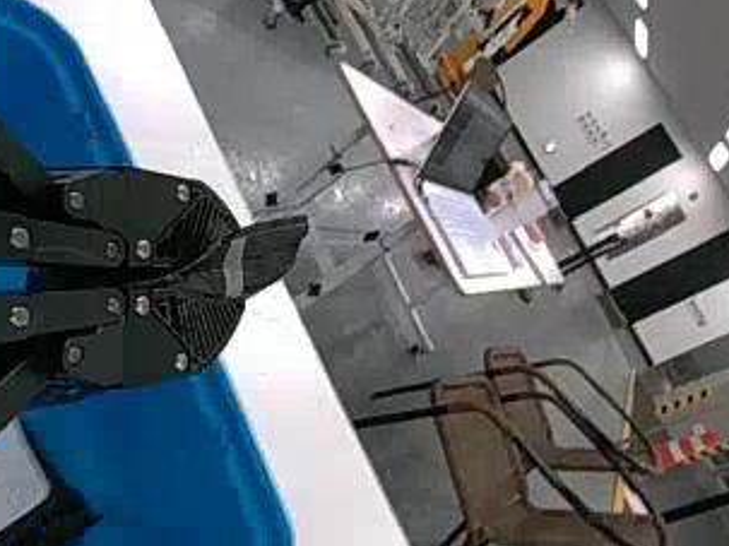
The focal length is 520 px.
Prompt: Give the 3D distance separating the surface at (453, 424) and the white label located at (6, 484).
A. 47.6in B. 86.9in
Response: A

Prompt: Order the surface at (475, 143) and the white label located at (6, 484) by distance to the camera: which is closest?
A. the white label located at (6, 484) B. the surface at (475, 143)
Response: A

Prompt: Can you estimate how far the surface at (83, 535) is from the surface at (578, 32)?
A. 358.2in B. 2519.1in C. 1314.9in D. 686.3in
Response: A

